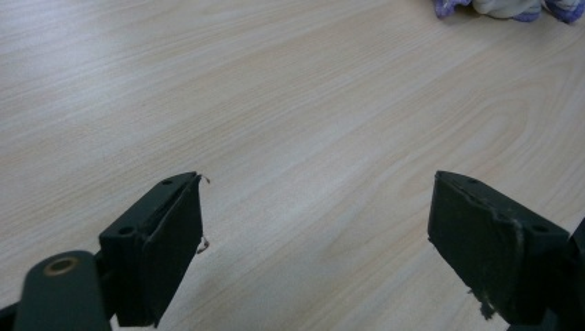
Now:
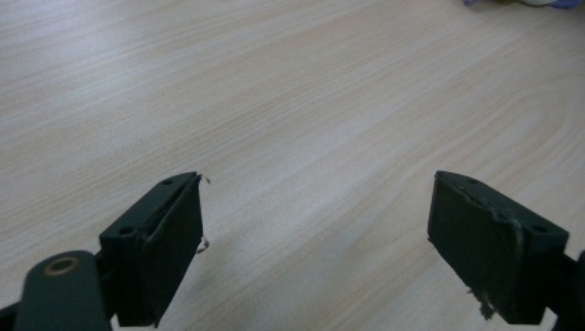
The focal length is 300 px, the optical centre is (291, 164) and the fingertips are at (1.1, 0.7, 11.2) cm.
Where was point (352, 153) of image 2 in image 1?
[327, 160]
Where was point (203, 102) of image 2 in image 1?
[183, 112]
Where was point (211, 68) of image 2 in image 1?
[192, 79]
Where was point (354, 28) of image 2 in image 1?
[331, 40]
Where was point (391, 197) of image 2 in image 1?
[363, 202]
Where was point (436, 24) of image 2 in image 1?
[408, 36]
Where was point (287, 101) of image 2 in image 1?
[266, 110]
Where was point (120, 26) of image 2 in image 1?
[101, 39]
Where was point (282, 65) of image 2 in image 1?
[260, 76]
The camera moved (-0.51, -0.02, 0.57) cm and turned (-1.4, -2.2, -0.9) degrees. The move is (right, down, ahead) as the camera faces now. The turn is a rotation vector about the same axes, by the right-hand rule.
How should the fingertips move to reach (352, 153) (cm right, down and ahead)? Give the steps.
In image 1: (327, 160)
Lens distortion: small
Without the rotation = (327, 160) rotated by (1.4, 2.2, 0.9) degrees = (339, 153)
Parallax in x = 339 − 352 = -13 px
Pixels from centre = 339 − 291 = 48 px
Depth = (focal length × move right − pixels from centre × move ahead) ÷ parallax = (300 × (-0.51) − 48 × 0.57) ÷ (-13) = (-153 − 27.36) ÷ (-13) = -180.36 ÷ (-13) = 13.9 cm
Right of the camera = (x − centre x) × depth ÷ focal length = (352 − 291) × 13.9 ÷ 300 = 2.8 cm
Down from the camera = (y − centre y) × depth ÷ focal length = (153 − 164) × 13.9 ÷ 300 = -0.5 cm
From the fingertips = (right, down, depth) − fingertips = (2.8, -0.5, 13.9) − (1.1, 0.7, 11.2) = (1.7, -1.2, 2.7) cm
Between the fingers? no
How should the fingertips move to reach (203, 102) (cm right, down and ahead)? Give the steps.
In image 1: (183, 112)
Lens distortion: small
Without the rotation = (183, 112) rotated by (1.4, 2.2, 0.9) degrees = (196, 104)
Parallax in x = 196 − 203 = -7 px, too small to triangulate
Estimated depth ≈ 14.8 cm
Right of the camera = (x − centre x) × depth ÷ focal length = (203 − 291) × 14.8 ÷ 300 = -4.3 cm
Down from the camera = (y − centre y) × depth ÷ focal length = (102 − 164) × 14.8 ÷ 300 = -3.1 cm
From the fingertips = (right, down, depth) − fingertips = (-4.3, -3.1, 14.8) − (1.1, 0.7, 11.2) = (-5.4, -3.8, 3.6) cm
Between the fingers? no
